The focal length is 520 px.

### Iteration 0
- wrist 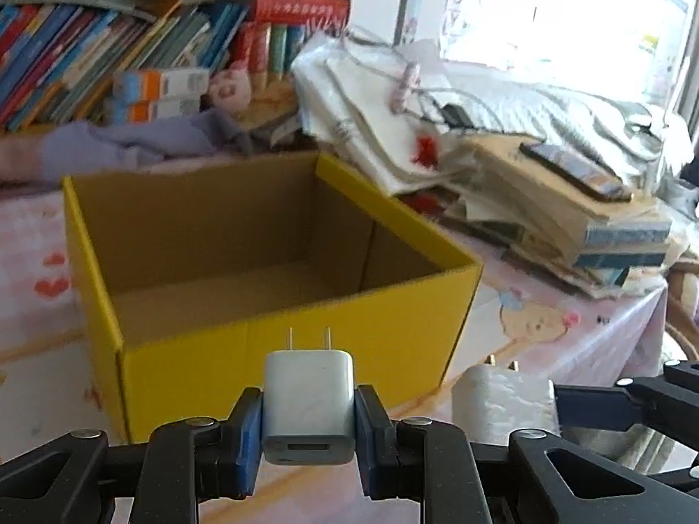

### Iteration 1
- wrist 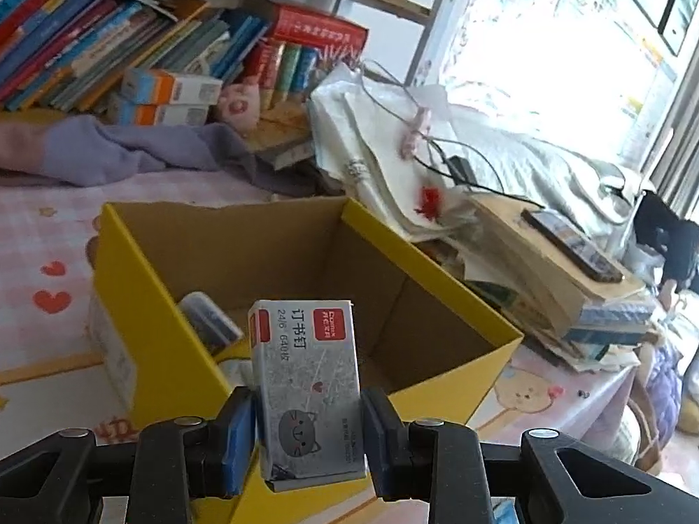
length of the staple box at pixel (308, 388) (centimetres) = 5
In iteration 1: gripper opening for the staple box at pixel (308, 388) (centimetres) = 3
